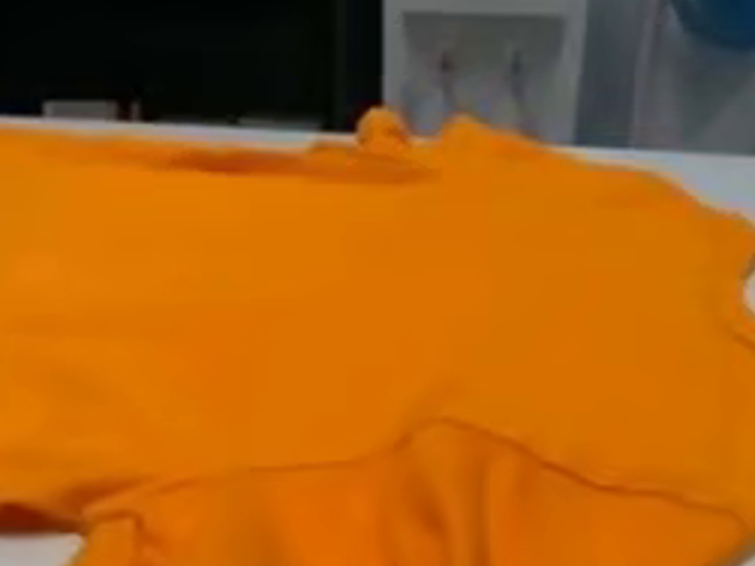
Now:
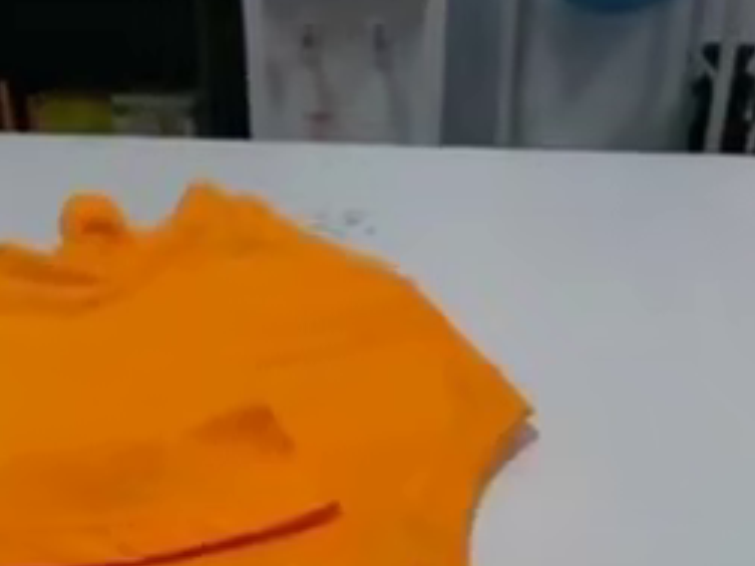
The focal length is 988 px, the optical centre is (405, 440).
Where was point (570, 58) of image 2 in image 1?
[697, 92]
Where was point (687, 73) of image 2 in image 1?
out of view
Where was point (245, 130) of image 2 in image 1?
hidden
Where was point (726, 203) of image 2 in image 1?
out of view
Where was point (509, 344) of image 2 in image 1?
out of view
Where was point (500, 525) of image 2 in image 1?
out of view
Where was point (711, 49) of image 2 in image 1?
out of view
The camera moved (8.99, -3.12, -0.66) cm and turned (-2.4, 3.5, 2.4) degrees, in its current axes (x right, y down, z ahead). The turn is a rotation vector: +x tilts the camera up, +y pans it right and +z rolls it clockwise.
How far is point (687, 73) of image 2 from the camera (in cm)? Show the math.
Same point in image 1: out of view, so can't triangulate
Estimated depth: about 182.1 cm
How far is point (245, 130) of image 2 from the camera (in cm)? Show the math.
Same point in image 1: hidden, so can't triangulate
Estimated depth: about 182.1 cm
